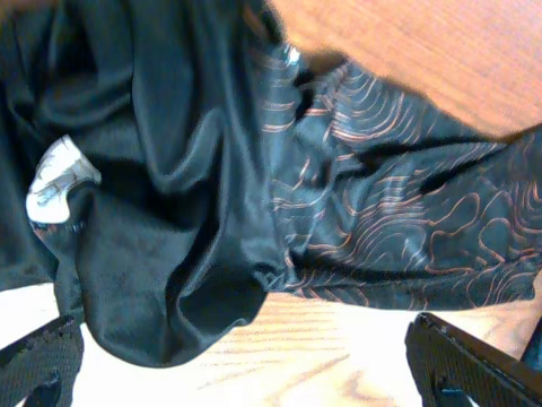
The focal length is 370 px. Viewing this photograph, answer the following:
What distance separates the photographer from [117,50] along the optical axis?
13.4 cm

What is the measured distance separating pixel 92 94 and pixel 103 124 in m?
0.014

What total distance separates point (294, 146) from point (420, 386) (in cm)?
13.6

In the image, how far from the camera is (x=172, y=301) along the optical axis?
179mm

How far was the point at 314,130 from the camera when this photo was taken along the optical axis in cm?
22.2

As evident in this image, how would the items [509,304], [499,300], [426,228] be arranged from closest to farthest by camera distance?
1. [426,228]
2. [499,300]
3. [509,304]

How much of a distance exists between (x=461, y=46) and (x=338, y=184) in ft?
0.587

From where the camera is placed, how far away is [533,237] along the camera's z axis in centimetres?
46.5

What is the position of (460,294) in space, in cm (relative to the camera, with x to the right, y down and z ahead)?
(21.0, 10.2, 42.3)

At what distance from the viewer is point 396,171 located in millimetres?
282

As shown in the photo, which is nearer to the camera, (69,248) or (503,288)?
(69,248)

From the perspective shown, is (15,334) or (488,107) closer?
(15,334)

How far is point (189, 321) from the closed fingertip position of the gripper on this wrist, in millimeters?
89

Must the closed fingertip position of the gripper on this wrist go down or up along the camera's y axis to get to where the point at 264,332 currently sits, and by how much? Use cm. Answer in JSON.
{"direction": "down", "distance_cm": 6.7}

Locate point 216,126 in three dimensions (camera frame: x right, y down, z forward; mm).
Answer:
(-24, -34, 159)

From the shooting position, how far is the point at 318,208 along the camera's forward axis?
0.237m

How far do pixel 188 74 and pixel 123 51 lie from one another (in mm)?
28

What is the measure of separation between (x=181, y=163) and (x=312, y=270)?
129 millimetres

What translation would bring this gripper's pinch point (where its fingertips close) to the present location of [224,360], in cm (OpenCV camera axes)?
(-2.8, 8.2, 17.5)

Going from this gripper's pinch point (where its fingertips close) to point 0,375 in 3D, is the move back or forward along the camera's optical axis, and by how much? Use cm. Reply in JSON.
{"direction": "back", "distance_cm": 3.4}

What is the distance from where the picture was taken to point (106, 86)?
138 millimetres

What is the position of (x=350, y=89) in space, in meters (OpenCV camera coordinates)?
(0.055, -0.079, 0.258)

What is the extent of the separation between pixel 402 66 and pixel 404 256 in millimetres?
166

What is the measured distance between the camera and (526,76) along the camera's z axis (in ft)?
1.286

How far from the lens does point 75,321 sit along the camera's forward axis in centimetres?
9.0

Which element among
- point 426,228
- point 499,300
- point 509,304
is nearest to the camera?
point 426,228

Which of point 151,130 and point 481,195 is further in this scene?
point 481,195
